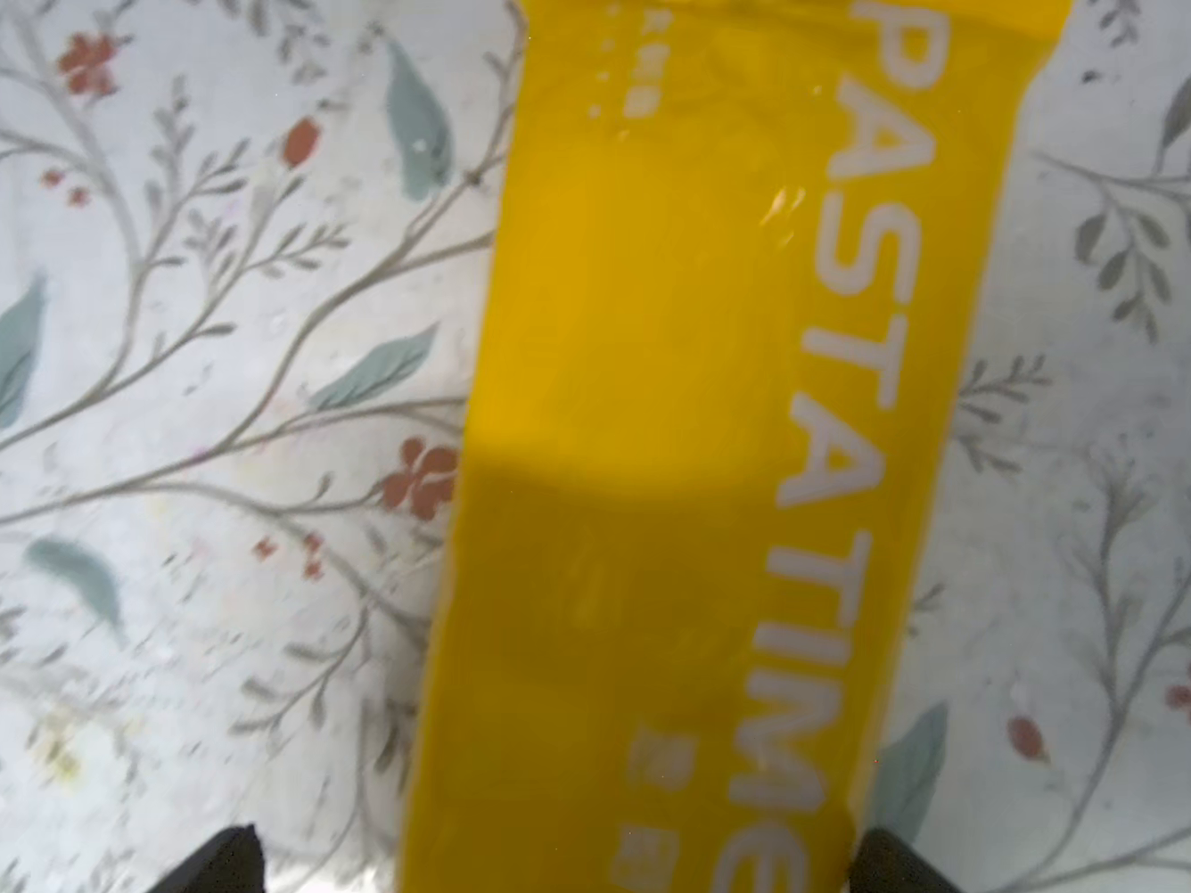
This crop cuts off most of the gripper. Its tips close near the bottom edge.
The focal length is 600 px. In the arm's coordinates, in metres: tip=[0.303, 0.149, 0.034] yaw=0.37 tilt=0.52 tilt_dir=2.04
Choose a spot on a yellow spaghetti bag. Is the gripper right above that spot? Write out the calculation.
Yellow spaghetti bag: pixel (756, 165)
Where the gripper would land: (548, 863)
Gap right in the picture ≈ 0.032 m
Gap up in the picture ≈ 0.099 m
Picture right, in the arm's axes = (cos(yaw), sin(yaw)) = (cos(0.37), sin(0.37)) = (0.932, 0.362)
Picture up, in the arm's axes = (-sin(yaw), cos(yaw)) = (-0.362, 0.932)
Move = gap right × picture right + gap up × picture up = 0.032 × (0.932, 0.362) + 0.099 × (-0.362, 0.932) = (-0.006, 0.104) m
Goal = tip + move = (0.303, 0.149) + (-0.006, 0.104) = (0.297, 0.253) m
Distance to move = √((-0.006)² + 0.104²) = 0.104 m
Lined up (within 0.02 m)? 0.104 ≥ 0.02, so no
